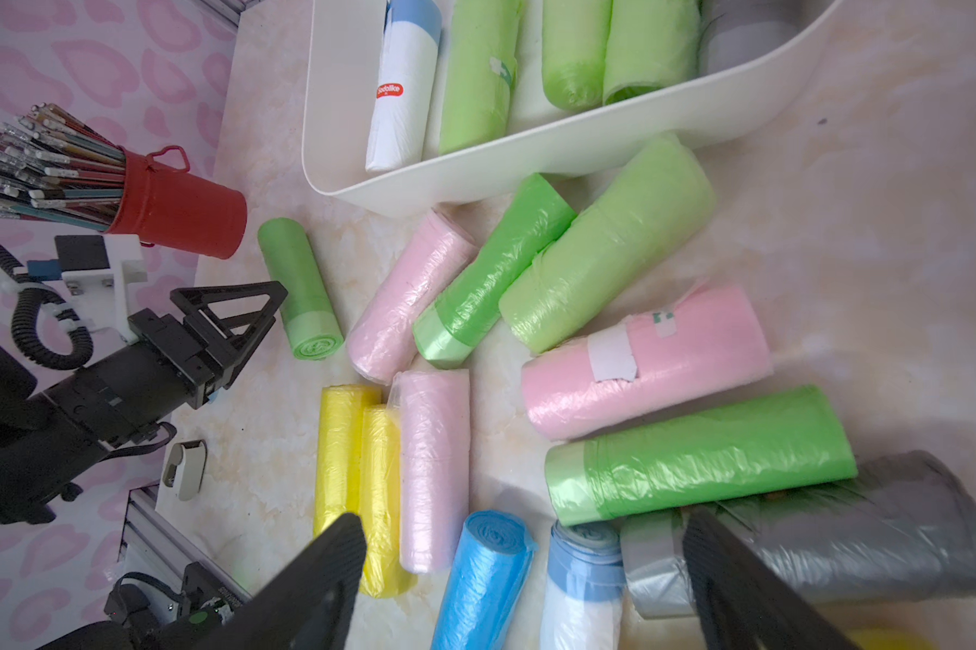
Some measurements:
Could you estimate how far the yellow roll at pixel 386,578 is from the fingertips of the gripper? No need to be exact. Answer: 24 cm
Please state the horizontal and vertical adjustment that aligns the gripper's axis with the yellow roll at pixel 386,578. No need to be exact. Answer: left by 10 cm / down by 19 cm
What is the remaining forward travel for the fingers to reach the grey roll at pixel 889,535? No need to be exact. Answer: 4 cm
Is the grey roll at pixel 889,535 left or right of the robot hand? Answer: right
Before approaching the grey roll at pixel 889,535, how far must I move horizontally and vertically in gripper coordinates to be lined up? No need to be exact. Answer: right by 15 cm / down by 5 cm
